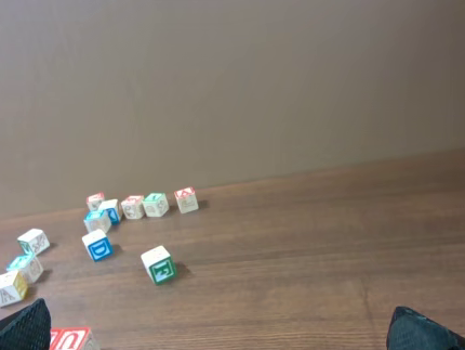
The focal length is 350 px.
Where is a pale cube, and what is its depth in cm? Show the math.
Location: (8, 288)
Endpoints: (2, 274), (13, 302)
Span in pixels = √((13 - 2)² + (302 - 274)²) = 30 px
Actual span ≈ 3.9 cm
Distance = focal length × actual span / span in pixels = 350 × 3.9 / 30 = 45.5 cm
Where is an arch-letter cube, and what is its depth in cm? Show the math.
Location: (156, 259)
Endpoints: (151, 249), (166, 279)
Span in pixels = √((166 - 151)² + (279 - 249)²) = 34 px
Actual span ≈ 4.1 cm
Distance = focal length × actual span / span in pixels = 350 × 4.1 / 34 = 42.2 cm
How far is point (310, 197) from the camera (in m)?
0.533
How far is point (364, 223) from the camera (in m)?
0.445
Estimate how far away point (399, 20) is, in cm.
50.1
